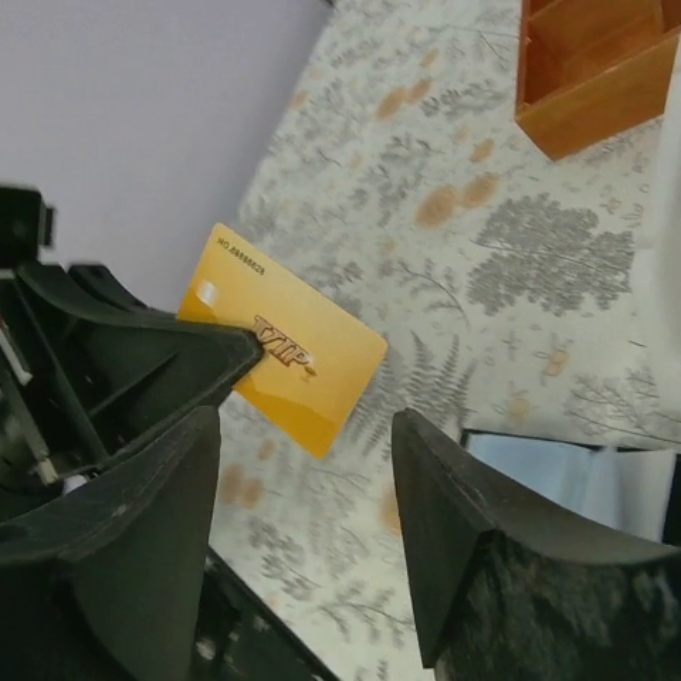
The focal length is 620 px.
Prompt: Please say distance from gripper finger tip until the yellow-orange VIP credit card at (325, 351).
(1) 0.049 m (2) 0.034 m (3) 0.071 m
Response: (3)

